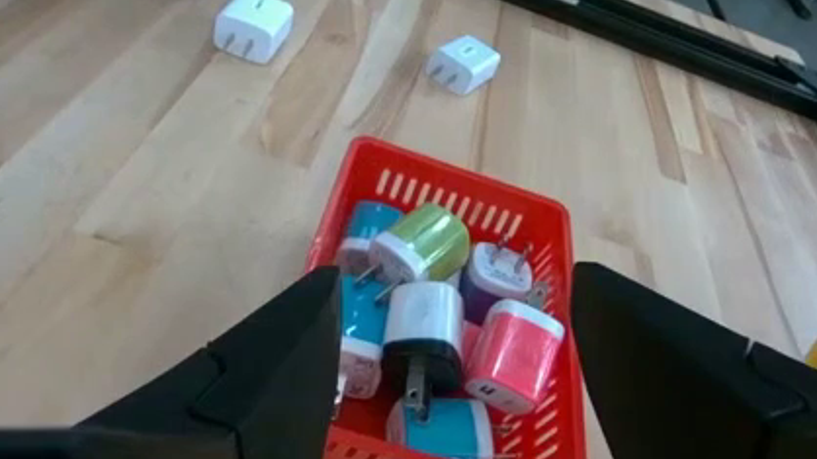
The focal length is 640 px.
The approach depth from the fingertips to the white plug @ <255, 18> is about 333 mm.
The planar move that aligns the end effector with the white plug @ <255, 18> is 114 mm left and 14 mm up.
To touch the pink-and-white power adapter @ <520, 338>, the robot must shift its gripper 31 mm right, 85 mm down and 115 mm forward.
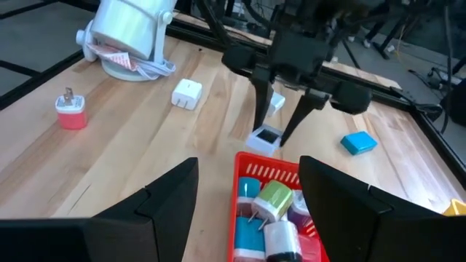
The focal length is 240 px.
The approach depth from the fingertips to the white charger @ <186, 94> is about 278 mm.
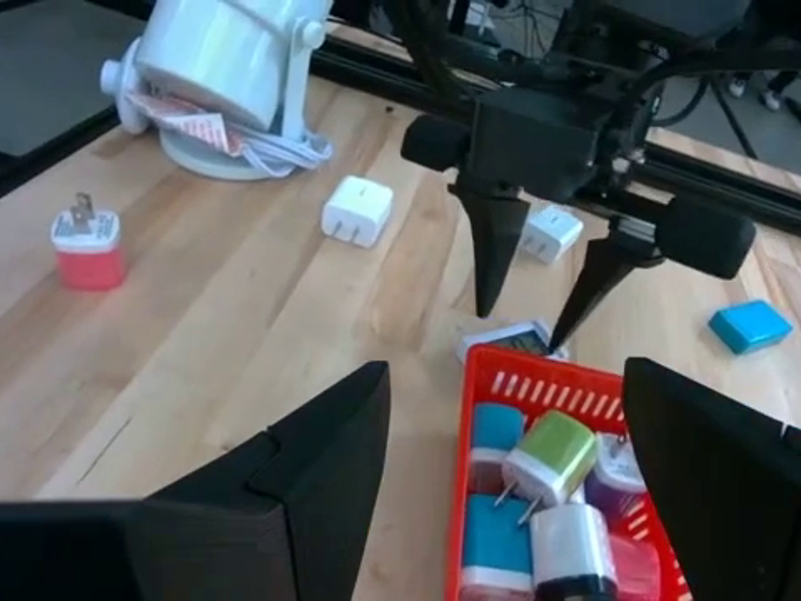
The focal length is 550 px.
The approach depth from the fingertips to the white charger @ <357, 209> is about 280 mm.
